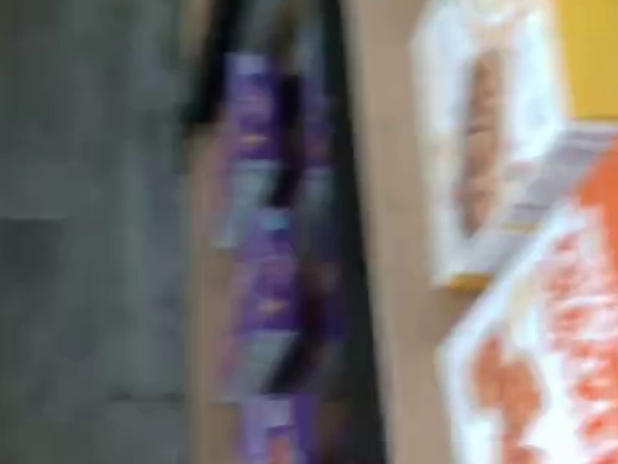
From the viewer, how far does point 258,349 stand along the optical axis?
3.244 ft

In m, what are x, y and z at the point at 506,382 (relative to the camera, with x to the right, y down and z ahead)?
(0.076, 0.058, 0.370)

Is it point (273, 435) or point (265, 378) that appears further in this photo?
point (265, 378)

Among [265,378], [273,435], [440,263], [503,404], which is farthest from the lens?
[265,378]

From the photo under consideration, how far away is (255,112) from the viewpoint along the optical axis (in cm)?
106.4

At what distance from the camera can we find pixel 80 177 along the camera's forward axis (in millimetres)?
1319

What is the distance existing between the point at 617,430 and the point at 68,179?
1106mm

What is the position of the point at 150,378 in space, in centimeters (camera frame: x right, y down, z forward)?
(-19.2, 17.8, 119.6)

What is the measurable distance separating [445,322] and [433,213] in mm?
58

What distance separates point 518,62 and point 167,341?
891mm

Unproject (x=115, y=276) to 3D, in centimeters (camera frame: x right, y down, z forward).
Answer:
(-24.2, 5.7, 125.7)

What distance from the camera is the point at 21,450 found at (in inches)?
43.93

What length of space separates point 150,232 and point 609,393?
1047 mm

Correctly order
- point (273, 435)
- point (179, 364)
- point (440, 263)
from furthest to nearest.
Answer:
point (179, 364) > point (273, 435) > point (440, 263)

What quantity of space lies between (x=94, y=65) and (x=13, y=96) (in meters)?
0.121

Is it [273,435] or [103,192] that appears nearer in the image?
[273,435]

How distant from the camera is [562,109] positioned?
35.9 cm

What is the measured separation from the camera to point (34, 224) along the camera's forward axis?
49.96 inches

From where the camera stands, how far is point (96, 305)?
1.230m

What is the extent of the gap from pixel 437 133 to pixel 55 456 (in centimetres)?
78.6

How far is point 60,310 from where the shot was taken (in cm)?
121.6

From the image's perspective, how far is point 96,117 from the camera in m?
1.372
